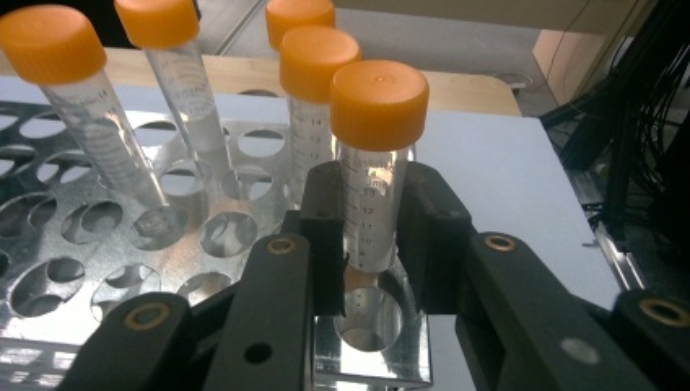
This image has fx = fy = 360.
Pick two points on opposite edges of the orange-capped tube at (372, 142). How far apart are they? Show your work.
True span ~ 5.0 cm
Edge pixels: (355, 265), (384, 60)
Span in pixels = sqrt((384 - 355)**2 + (265 - 60)**2) = 207 px
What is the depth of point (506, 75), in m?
1.691
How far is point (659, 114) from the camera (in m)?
1.019
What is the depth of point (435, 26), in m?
2.036
